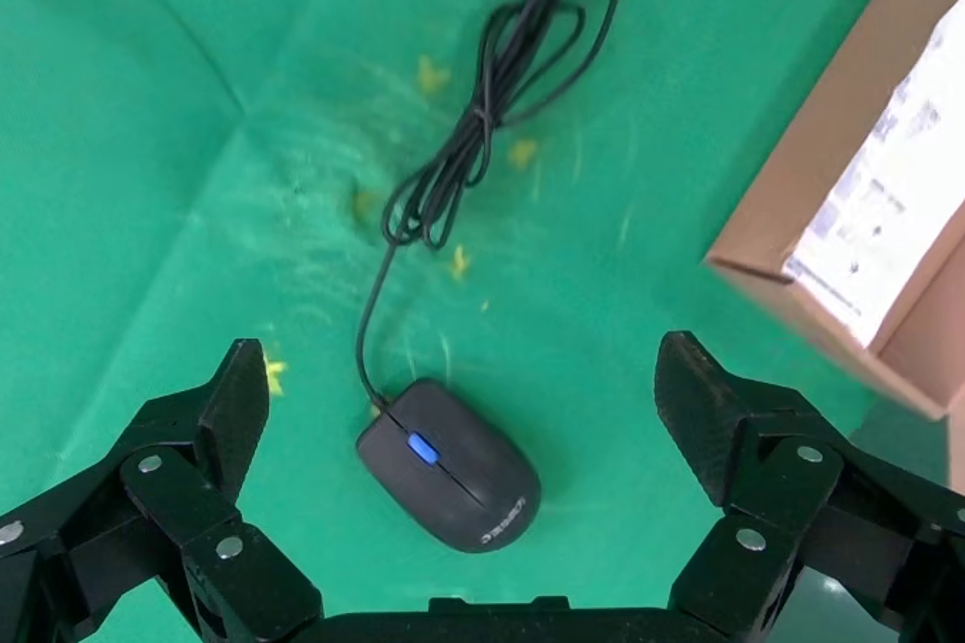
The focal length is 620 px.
Ignore everything else; how wide is the black mouse?
0.063 m
The black mouse is how far from the camera?
0.310 m
